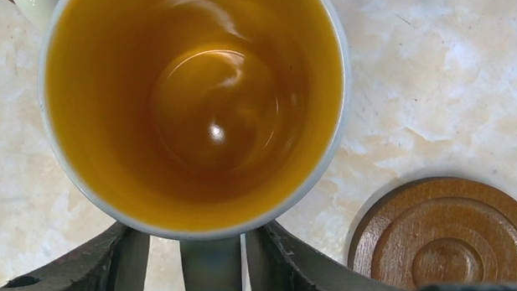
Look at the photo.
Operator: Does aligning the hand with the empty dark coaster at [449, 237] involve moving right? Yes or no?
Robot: Yes.
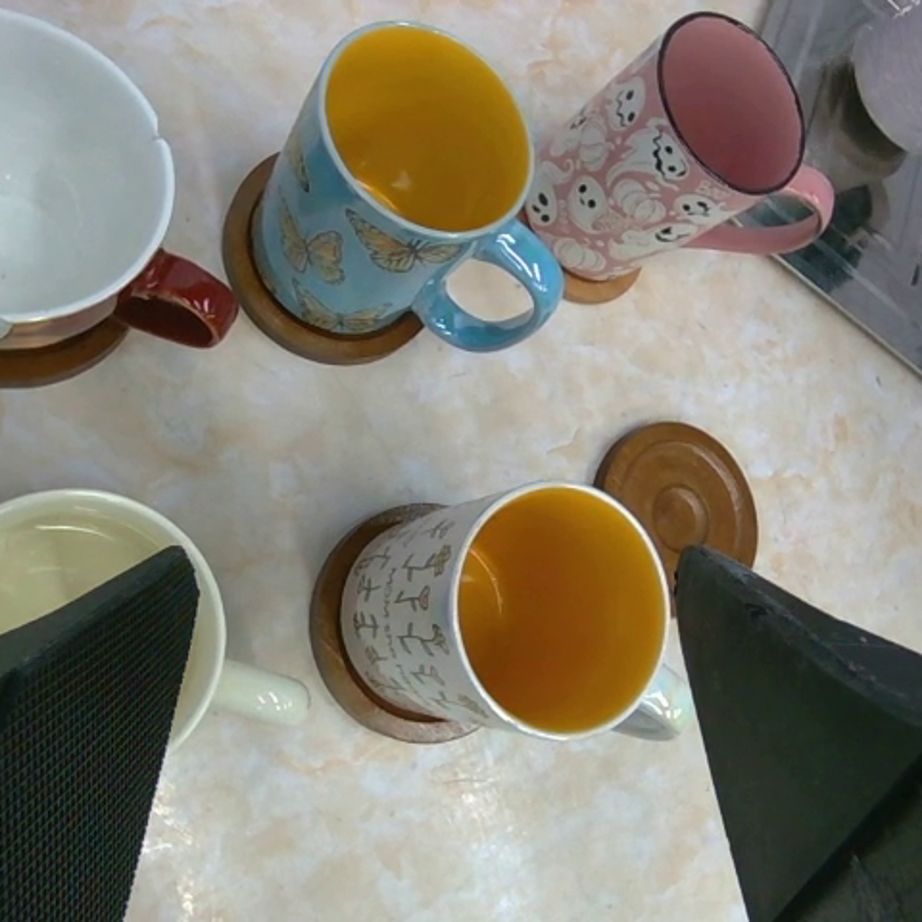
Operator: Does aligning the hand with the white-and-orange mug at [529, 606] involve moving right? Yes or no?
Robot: Yes.
